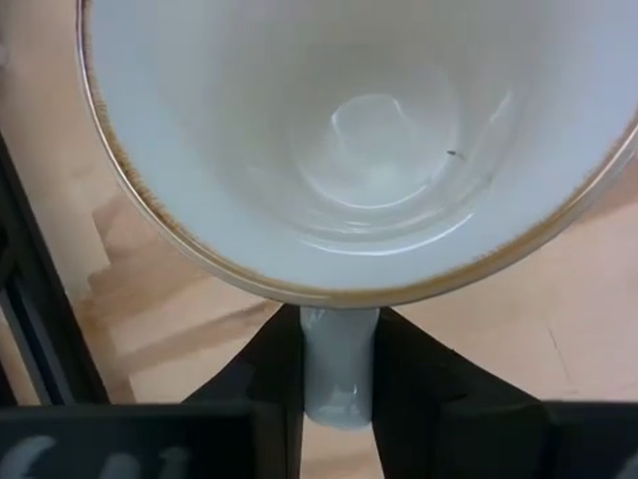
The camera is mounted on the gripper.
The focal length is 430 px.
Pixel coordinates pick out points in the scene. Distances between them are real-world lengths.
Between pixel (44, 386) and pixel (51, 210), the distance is 91 mm.
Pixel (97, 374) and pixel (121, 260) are 66 mm apart.
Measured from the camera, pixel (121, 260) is 214 mm away.
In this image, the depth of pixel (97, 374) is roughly 223 mm.
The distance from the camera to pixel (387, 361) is 79 mm.
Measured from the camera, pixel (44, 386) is 208 mm away.
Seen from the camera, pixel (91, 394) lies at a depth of 216 mm.
